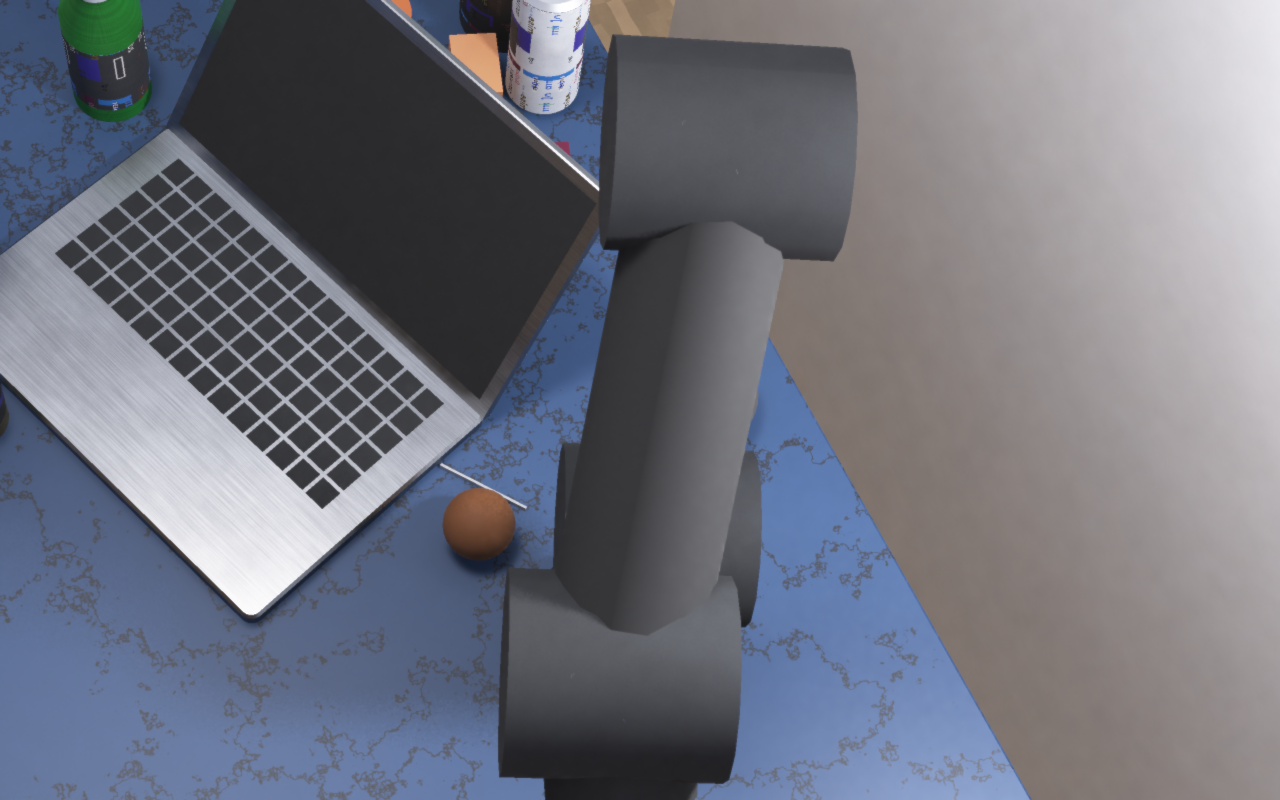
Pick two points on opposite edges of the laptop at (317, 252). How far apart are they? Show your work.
Actual size ≈ 35.9 cm
Endpoints: (109, 488), (475, 74)
Size in the image = √((475 - 109)² + (488 - 74)²) = 553 px
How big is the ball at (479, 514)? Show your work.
Actual size ≈ 4.6 cm
Endpoints: (479, 488), (479, 560)
Size in the image = 560 - 488 = 72 px
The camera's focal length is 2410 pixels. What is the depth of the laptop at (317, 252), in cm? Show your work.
Depth = focal length × actual size / size in the image = 2410 × 35.9 / 553 = 156.5 cm
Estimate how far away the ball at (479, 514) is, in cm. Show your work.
Depth = focal length × actual size / size in the image = 2410 × 4.6 / 72 = 154.0 cm
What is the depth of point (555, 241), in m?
1.54
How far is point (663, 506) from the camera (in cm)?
112.9
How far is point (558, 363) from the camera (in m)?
1.65
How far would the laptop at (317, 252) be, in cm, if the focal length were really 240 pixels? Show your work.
Depth = focal length × actual size / size in the image = 240 × 35.9 / 553 = 15.6 cm
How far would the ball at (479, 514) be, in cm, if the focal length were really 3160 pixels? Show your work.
Depth = focal length × actual size / size in the image = 3160 × 4.6 / 72 = 201.9 cm
